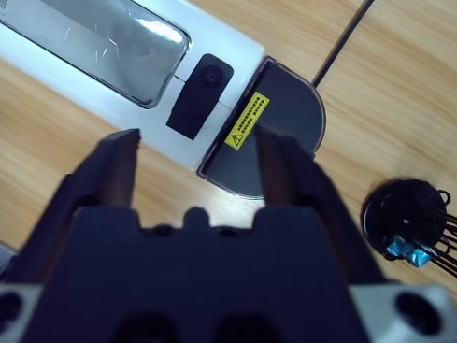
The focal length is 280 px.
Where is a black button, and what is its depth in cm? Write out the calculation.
Position in the image: (203, 91)
Edges: (179, 132), (219, 60)
Size in the image = √((219 - 179)² + (132 - 60)²) = 82 px
Actual size ≈ 4.7 cm
Depth = focal length · actual size / size in the image = 280 · 4.7 / 82 = 16.0 cm
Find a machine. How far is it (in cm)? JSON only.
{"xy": [78, 31], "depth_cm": 16.1}
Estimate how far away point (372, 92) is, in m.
0.36
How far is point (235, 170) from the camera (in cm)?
21.5
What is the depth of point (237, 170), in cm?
21.5
